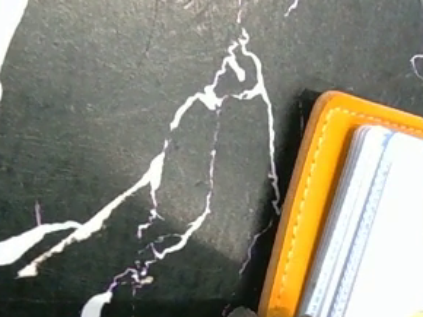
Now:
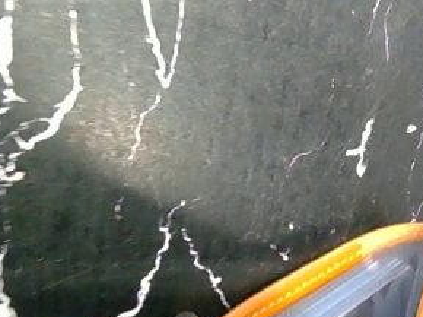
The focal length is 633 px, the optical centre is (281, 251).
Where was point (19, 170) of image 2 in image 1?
[150, 275]
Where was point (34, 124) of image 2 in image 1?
[168, 238]
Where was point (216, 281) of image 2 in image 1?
out of view
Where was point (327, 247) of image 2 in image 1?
out of view
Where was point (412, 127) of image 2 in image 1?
out of view
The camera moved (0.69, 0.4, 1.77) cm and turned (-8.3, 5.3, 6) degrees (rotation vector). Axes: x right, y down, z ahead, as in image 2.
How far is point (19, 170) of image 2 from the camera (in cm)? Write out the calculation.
Same point in image 1: (150, 275)
Lens distortion: small
With the camera's turn undone = (150, 275) rotated by (8.3, -5.3, -6) degrees = (85, 200)
Disparity in x = 85 - 19 = 66 px
Pixels from centre = 85 - 281 = -196 px
Depth = (focal length * move right - pixels from centre * move ahead) / disparity = (633 * 0.69 - (-196) * 1.77) / 66 = (436.77 - (-346.92)) / 66 = 783.69 / 66 = 11.9 cm
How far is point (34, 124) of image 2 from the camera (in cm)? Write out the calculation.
Same point in image 1: (168, 238)
Lens distortion: small
With the camera's turn undone = (168, 238) rotated by (8.3, -5.3, -6) degrees = (99, 160)
Disparity in x = 99 - 34 = 65 px
Pixels from centre = 99 - 281 = -182 px
Depth = (focal length * move right - pixels from centre * move ahead) / disparity = (633 * 0.69 - (-182) * 1.77) / 65 = (436.77 - (-322.14)) / 65 = 758.91 / 65 = 11.7 cm
